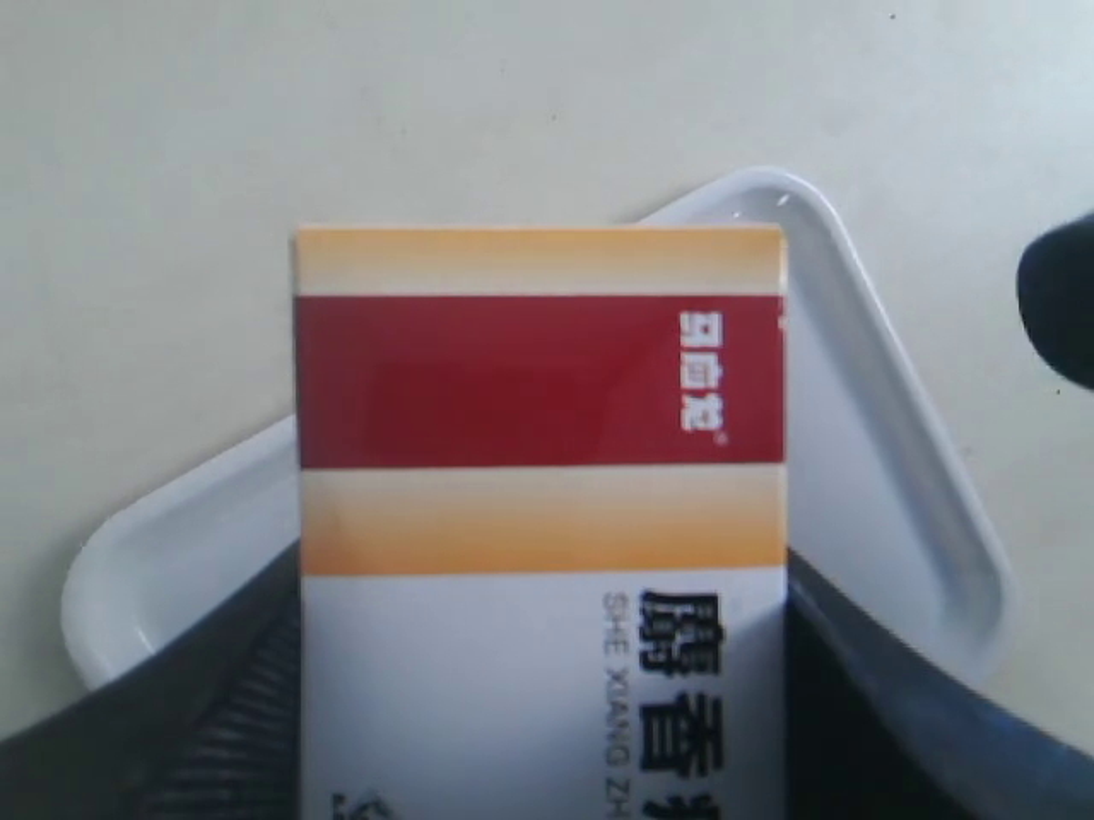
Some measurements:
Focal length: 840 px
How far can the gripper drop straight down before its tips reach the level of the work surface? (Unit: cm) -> about 14.3 centimeters
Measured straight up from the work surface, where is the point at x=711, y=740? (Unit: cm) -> about 16.9 centimeters
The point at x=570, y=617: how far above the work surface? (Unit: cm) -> about 16.5 centimeters
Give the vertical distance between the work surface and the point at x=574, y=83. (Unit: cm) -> about 0.0 centimeters
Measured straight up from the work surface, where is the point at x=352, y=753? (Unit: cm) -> about 16.2 centimeters
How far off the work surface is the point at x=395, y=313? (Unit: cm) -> about 16.0 centimeters
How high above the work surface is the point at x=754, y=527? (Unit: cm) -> about 16.9 centimeters
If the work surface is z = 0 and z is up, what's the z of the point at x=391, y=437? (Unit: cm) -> about 16.1 centimeters
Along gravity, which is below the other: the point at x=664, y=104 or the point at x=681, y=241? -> the point at x=664, y=104
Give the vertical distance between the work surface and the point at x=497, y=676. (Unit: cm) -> about 16.4 centimeters
